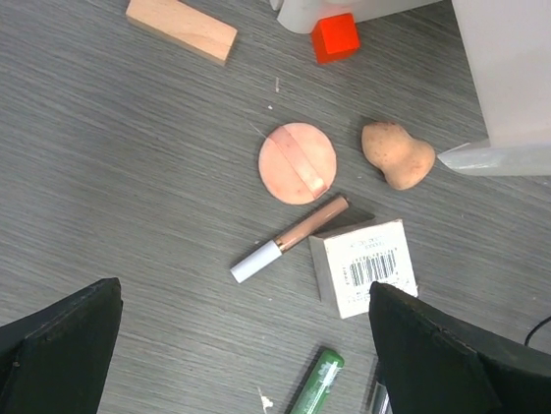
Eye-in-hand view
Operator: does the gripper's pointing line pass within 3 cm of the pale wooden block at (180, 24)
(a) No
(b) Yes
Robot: (a) No
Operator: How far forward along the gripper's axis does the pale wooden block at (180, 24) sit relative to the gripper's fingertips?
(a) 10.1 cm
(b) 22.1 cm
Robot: (b) 22.1 cm
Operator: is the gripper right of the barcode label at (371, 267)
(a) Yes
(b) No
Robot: (b) No
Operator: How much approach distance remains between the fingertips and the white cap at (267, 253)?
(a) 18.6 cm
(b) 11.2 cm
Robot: (b) 11.2 cm
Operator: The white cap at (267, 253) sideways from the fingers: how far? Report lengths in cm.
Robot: 1.5 cm to the right.
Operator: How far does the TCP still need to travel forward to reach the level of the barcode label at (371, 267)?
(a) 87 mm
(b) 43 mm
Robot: (a) 87 mm
